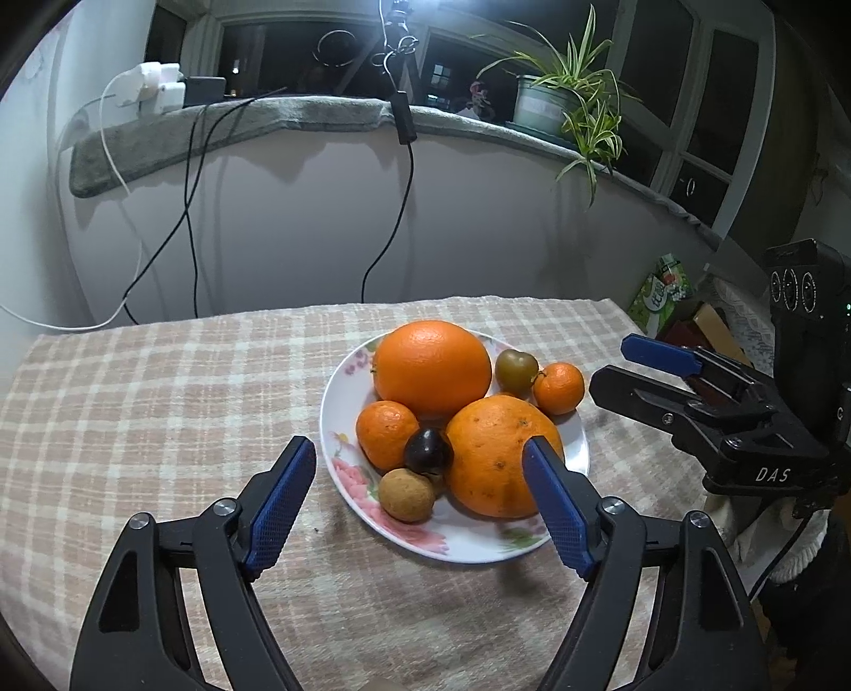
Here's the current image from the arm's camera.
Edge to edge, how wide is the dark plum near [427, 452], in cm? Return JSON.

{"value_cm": 2.3}

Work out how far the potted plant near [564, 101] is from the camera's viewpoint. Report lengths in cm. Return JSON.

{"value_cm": 37.5}

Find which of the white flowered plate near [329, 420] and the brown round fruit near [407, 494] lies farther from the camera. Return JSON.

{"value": "white flowered plate"}

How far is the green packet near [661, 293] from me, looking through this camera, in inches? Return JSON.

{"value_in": 25.6}

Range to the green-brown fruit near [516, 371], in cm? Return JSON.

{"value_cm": 22.5}

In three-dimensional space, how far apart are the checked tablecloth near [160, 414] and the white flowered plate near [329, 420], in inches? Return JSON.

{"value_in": 5.4}

